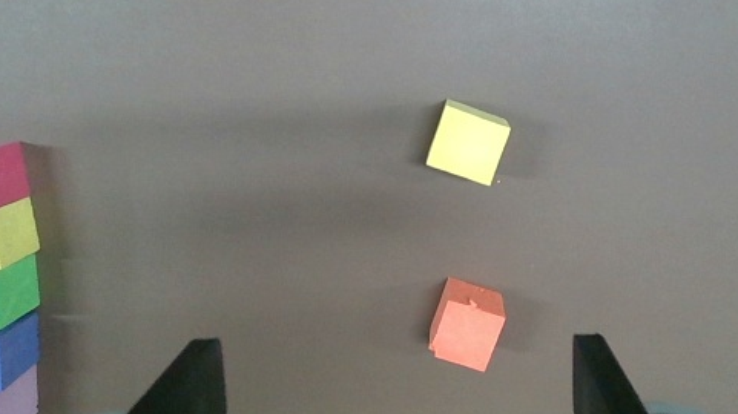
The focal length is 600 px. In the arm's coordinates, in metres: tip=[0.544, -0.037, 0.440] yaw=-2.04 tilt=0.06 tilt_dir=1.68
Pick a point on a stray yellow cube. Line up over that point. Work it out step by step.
Stray yellow cube: at (471, 137)
Going straight down, the gripper lands at: (444, 131)
Gap right in the image ≈ 0.025 m
Gap up in the image ≈ -0.005 m
Image right, in the arm's axes = (cos(yaw), sin(yaw)) = (cos(-2.04), sin(-2.04)) = (-0.452, -0.892)
Image up, in the arm's axes = (-sin(yaw), cos(yaw)) = (0.892, -0.452)
Move = gap right × image right + gap up × image up = 0.025 × (-0.452, -0.892) + (-0.005) × (0.892, -0.452) = (-0.016, -0.020) m
New position = tip + move = (0.544, -0.037) + (-0.016, -0.020) = (0.528, -0.057) m
Distance to move = √((-0.016)² + (-0.020)²) = 0.026 m
Lined up already (within 0.02 m)? 0.026 ≥ 0.02, so no
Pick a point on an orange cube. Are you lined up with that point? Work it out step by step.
Orange cube: at (468, 324)
Going straight down, the gripper lands at: (444, 131)
Gap right in the image ≈ 0.022 m
Gap up in the image ≈ -0.189 m
Image right, in the arm's axes = (cos(yaw), sin(yaw)) = (cos(-2.04), sin(-2.04)) = (-0.452, -0.892)
Image up, in the arm's axes = (-sin(yaw), cos(yaw)) = (0.892, -0.452)
Move = gap right × image right + gap up × image up = 0.022 × (-0.452, -0.892) + (-0.189) × (0.892, -0.452) = (-0.179, 0.066) m
New position = tip + move = (0.544, -0.037) + (-0.179, 0.066) = (0.365, 0.029) m
Distance to move = √((-0.179)² + 0.066²) = 0.191 m
Lined up (within 0.02 m)? 0.191 ≥ 0.02, so no
